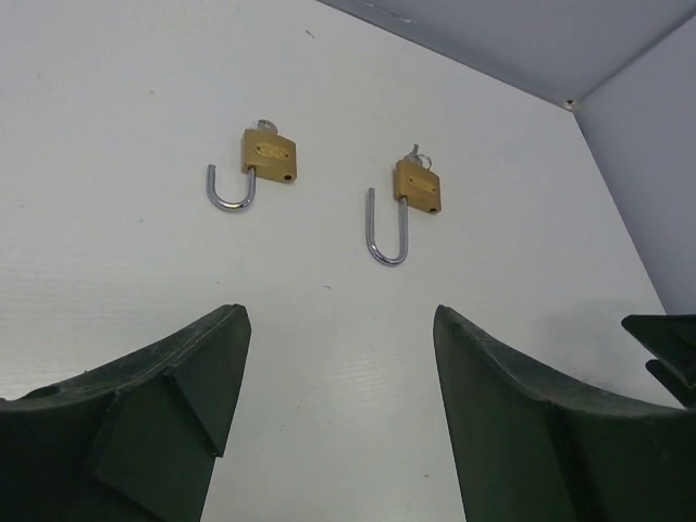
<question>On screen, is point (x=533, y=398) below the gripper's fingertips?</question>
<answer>Yes.</answer>
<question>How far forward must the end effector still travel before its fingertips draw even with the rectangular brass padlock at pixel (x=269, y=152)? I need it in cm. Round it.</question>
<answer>Something like 23 cm.</answer>
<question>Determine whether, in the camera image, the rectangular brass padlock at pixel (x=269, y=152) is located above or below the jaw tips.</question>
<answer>The rectangular brass padlock at pixel (x=269, y=152) appears above the jaw tips in the camera image.</answer>
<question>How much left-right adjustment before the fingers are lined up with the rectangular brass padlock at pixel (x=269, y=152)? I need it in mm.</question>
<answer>I'd say 66 mm to the left.</answer>
